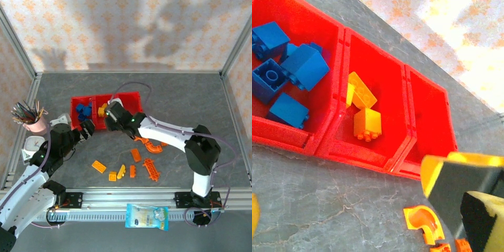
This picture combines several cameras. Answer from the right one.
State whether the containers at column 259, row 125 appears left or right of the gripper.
left
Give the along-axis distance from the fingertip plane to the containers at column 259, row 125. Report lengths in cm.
11.9
